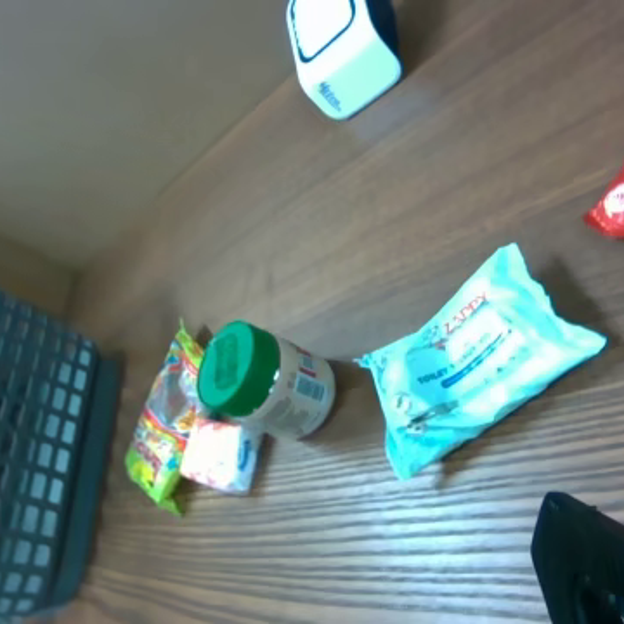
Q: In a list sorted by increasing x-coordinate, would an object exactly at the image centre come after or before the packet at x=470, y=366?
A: before
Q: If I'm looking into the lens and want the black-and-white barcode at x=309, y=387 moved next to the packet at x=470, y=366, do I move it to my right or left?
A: left
